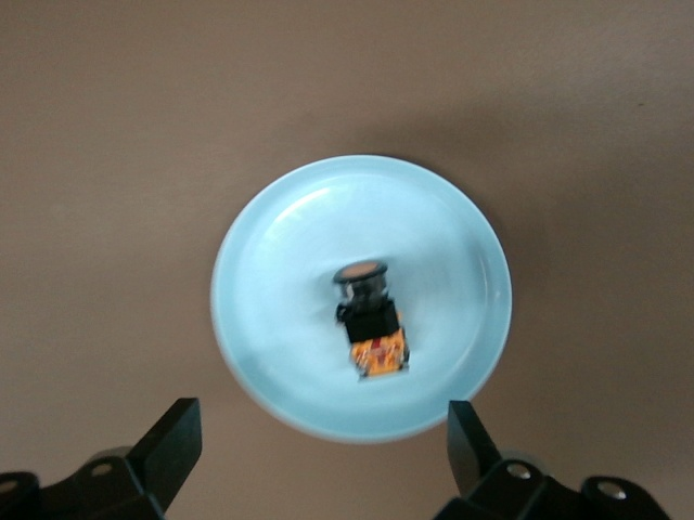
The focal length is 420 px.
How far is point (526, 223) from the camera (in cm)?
26.1
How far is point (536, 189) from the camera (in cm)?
25.6
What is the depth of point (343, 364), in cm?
28.2
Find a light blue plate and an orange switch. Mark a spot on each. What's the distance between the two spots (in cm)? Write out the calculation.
Light blue plate: at (284, 245), depth ≈ 26.4 cm
Orange switch: at (372, 319), depth ≈ 24.8 cm
Gap in the image plane ≈ 7.0 cm
Depth gap = 26.4 - 24.8 = 1.6 cm
Distance = sqrt(gap in the image plane^2 + depth gap^2) = sqrt(7.0^2 + 1.6^2) = 7.2 cm
